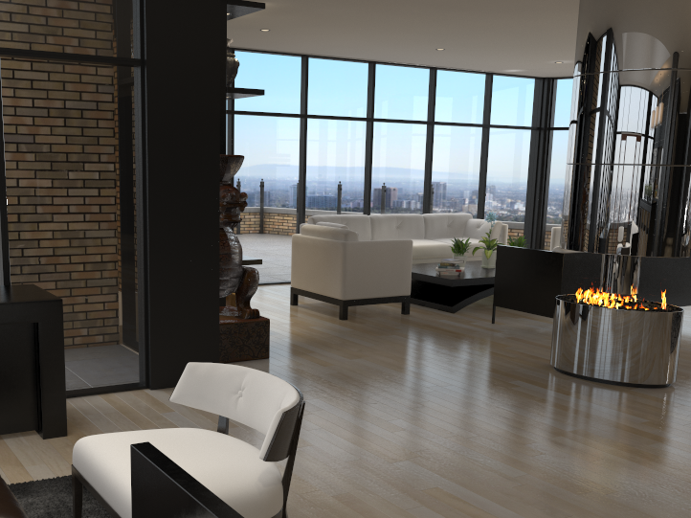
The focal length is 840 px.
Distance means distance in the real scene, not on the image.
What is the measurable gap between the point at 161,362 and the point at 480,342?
2992 millimetres

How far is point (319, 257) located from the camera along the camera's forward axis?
329 inches

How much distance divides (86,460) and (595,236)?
405 centimetres

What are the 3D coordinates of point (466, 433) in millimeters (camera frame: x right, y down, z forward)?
(672, 967, 4674)

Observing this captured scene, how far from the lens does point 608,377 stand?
231 inches

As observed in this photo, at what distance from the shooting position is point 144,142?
520 cm

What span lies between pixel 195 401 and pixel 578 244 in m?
3.58

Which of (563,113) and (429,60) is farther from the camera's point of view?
(563,113)

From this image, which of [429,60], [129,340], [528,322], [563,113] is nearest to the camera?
[129,340]

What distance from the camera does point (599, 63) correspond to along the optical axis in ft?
19.2

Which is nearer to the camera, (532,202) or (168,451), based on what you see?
(168,451)

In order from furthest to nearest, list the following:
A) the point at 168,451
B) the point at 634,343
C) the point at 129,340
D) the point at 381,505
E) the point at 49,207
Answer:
the point at 634,343 → the point at 129,340 → the point at 49,207 → the point at 381,505 → the point at 168,451

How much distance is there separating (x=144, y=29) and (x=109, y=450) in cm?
305

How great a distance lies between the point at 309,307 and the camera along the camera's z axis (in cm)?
873

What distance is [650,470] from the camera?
4185 mm

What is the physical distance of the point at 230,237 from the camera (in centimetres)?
624

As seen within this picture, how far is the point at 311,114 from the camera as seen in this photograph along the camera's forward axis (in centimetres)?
1051

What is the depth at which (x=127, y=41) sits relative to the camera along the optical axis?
514 cm

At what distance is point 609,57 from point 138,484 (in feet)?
15.6

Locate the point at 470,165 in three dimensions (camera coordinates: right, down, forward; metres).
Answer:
(1.72, -1.28, 12.01)

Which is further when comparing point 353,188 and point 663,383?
point 353,188

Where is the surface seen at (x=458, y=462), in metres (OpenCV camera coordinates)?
(0.57, 1.02, 4.19)

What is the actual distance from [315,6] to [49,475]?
476 cm
